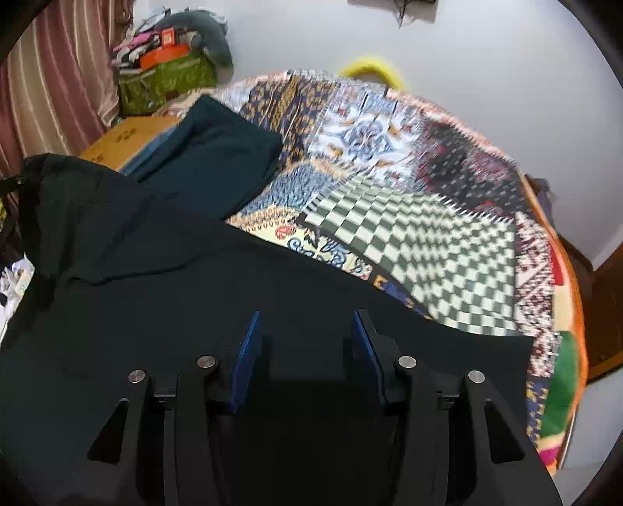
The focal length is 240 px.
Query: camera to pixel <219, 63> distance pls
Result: Estimated at 105.1 cm.
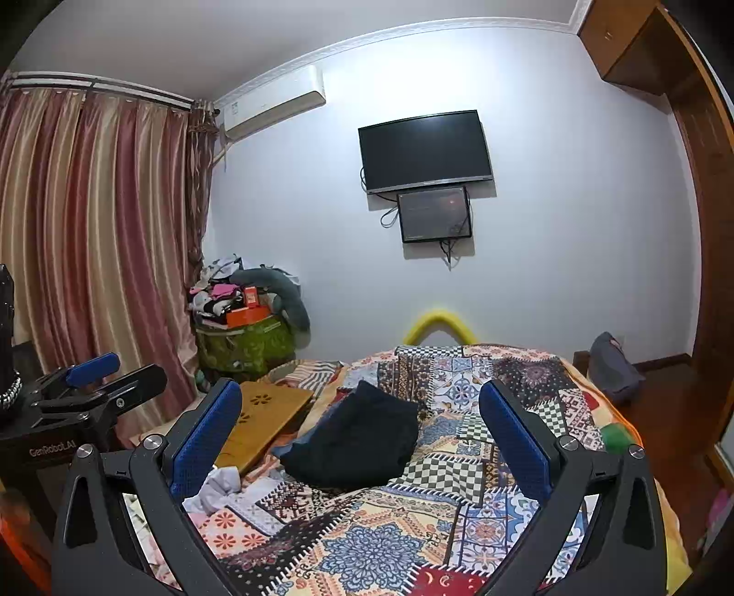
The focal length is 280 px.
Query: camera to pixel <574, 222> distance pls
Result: Estimated at 123.7 cm.
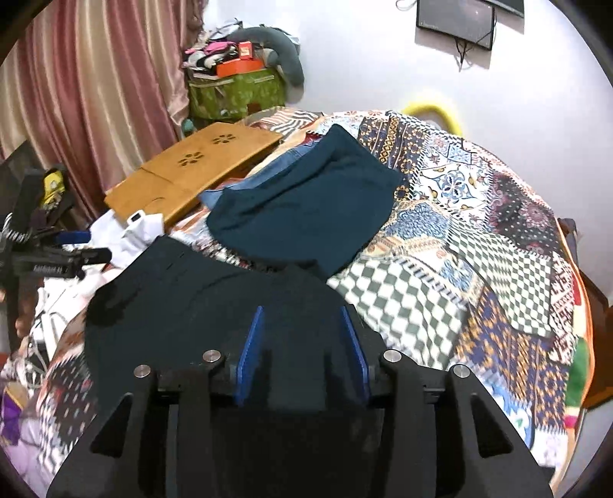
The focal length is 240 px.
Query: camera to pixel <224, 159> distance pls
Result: Estimated at 58.5 cm.
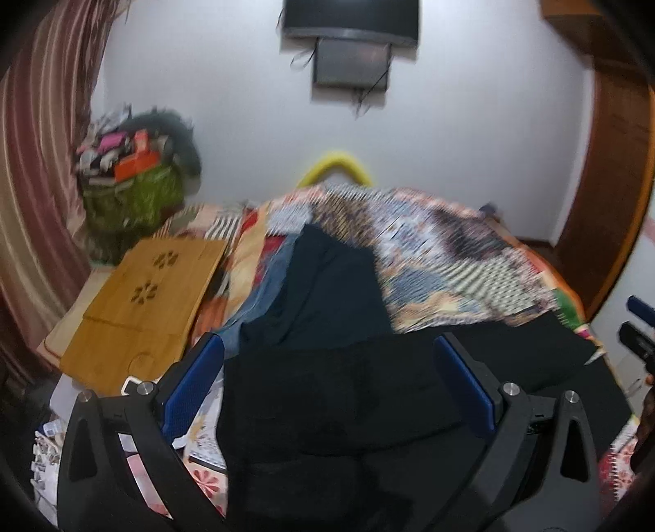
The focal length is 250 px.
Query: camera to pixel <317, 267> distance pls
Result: Estimated at 48.3 cm.
